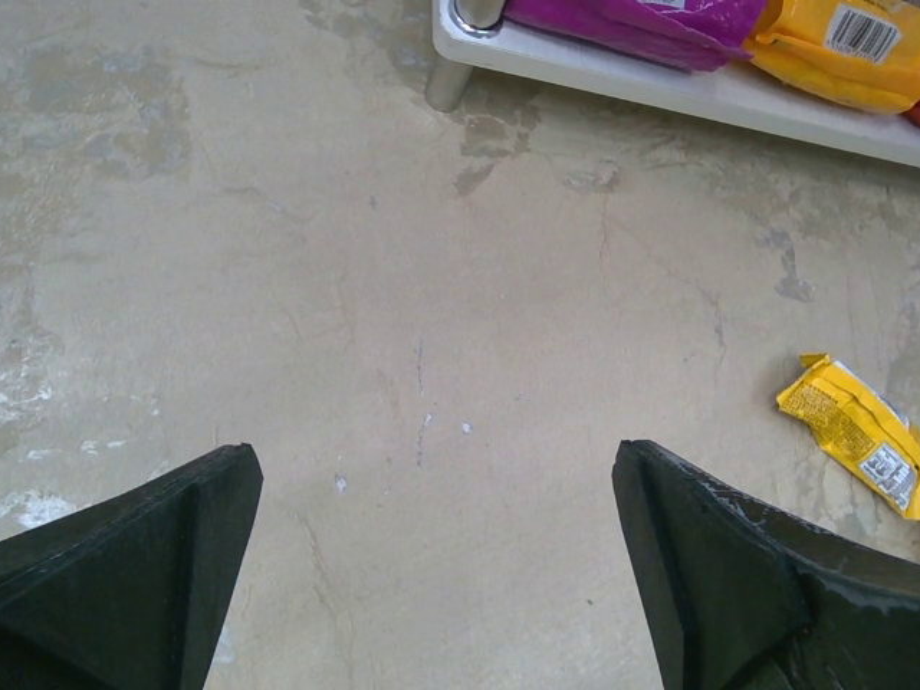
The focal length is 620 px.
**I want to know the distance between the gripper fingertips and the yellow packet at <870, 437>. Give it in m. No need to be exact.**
0.35

